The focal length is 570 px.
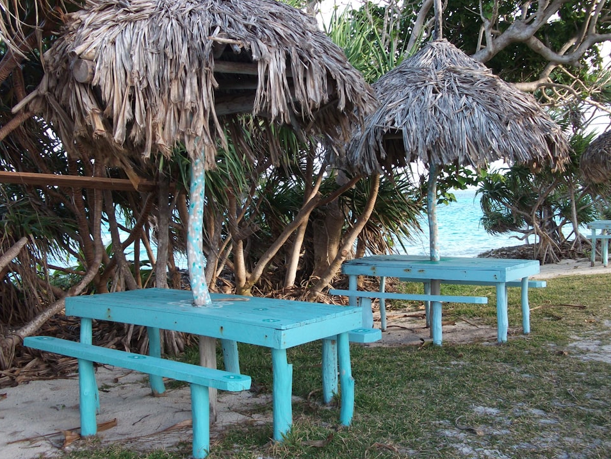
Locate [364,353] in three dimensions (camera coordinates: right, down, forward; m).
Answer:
(0.50, 1.05, 4.84)

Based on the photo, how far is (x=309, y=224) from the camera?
7536mm

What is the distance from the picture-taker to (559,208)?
1308cm

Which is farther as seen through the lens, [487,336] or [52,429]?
[487,336]

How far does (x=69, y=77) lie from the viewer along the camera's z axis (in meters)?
2.87

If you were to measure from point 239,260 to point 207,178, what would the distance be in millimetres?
1779

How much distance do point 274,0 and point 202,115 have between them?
92 centimetres

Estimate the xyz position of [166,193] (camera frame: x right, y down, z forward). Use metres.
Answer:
(-1.14, -0.29, 4.70)

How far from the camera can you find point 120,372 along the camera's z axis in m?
4.44

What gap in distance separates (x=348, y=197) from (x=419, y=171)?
0.97 meters

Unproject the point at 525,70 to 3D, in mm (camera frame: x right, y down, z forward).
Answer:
(4063, -2939, 10602)

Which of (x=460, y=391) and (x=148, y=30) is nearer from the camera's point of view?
(x=148, y=30)

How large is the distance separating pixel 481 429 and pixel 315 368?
152 centimetres

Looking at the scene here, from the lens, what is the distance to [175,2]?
2.98 metres

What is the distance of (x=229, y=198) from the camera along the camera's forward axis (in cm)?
544

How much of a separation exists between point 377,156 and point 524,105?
1518 mm

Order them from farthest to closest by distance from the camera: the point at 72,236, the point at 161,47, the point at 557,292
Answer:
the point at 557,292
the point at 72,236
the point at 161,47

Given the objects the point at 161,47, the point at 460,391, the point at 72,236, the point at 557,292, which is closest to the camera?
the point at 161,47

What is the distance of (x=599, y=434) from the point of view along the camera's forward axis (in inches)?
119

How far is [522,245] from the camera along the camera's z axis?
1399cm

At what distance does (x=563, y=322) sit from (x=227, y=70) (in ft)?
14.5

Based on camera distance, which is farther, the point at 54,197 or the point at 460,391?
the point at 54,197

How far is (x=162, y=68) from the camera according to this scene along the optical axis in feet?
9.22
